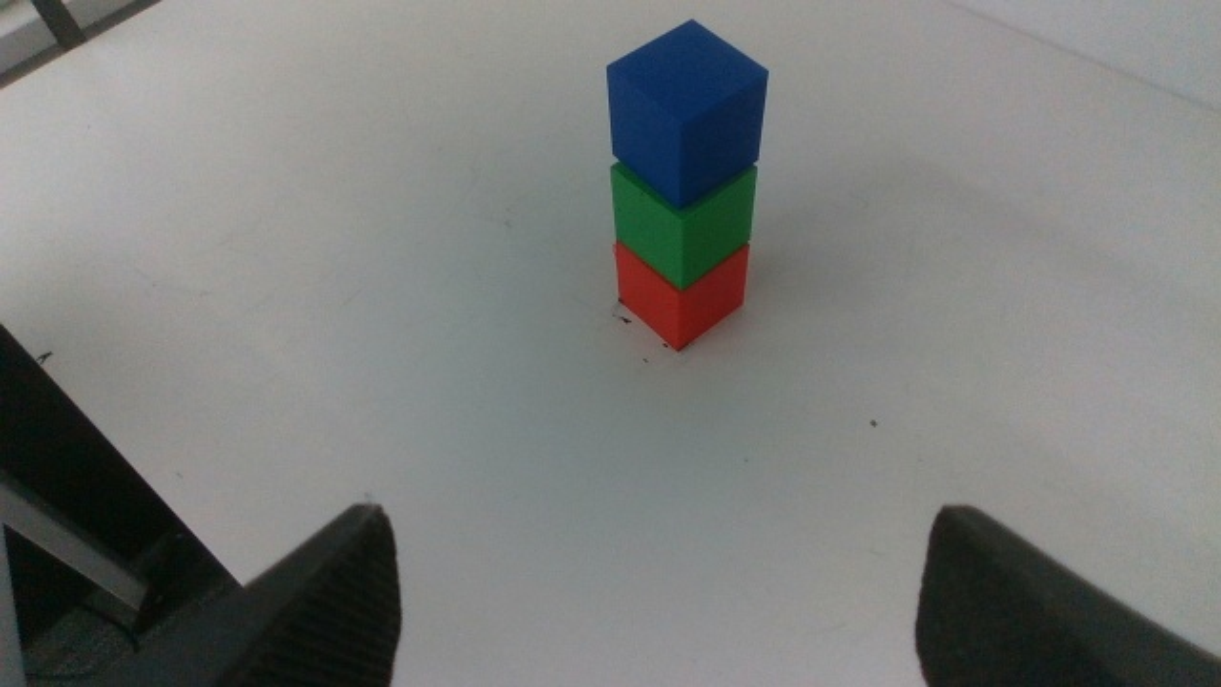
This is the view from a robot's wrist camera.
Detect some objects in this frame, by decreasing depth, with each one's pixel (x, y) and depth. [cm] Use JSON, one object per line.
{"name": "red cube", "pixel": [676, 315], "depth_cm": 44.3}
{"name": "green cube", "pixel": [683, 245], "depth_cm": 39.8}
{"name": "blue cube", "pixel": [687, 105], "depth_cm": 34.9}

